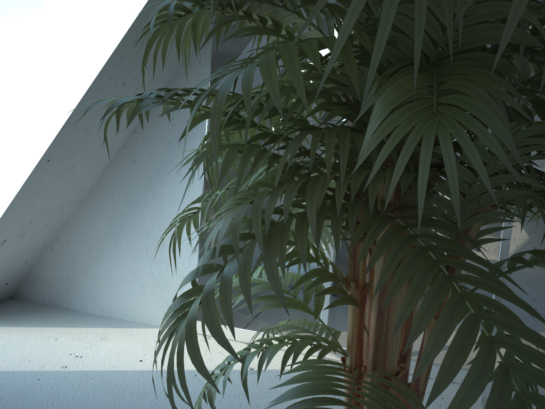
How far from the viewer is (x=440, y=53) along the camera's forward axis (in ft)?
1.66

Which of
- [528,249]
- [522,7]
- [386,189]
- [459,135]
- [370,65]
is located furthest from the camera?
[528,249]

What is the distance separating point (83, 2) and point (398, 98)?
1563 millimetres

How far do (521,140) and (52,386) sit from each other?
1.62 m

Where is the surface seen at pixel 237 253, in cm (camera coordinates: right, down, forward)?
(-4, 5, 51)

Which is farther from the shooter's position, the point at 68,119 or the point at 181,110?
the point at 181,110

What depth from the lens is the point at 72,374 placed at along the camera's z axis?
1.67 meters

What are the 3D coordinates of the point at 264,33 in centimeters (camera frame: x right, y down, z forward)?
(-1, -24, 66)

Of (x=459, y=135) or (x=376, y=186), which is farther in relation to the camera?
(x=376, y=186)

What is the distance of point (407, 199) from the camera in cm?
67

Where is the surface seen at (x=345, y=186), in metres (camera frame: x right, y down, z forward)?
(0.08, -0.02, 0.53)

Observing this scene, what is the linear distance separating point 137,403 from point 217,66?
4.37 feet

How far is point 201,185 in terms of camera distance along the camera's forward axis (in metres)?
2.07

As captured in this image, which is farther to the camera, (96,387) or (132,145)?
(132,145)

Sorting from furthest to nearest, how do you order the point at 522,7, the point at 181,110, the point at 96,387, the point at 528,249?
the point at 528,249 > the point at 181,110 > the point at 96,387 > the point at 522,7

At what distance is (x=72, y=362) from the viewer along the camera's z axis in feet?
5.76

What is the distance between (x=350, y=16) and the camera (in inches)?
11.8

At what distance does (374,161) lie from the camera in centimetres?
52

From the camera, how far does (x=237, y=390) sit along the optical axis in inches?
64.8

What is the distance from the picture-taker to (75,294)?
90.3 inches

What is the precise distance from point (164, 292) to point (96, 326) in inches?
13.1

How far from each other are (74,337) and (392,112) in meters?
1.84

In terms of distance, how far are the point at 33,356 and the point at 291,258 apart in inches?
59.8
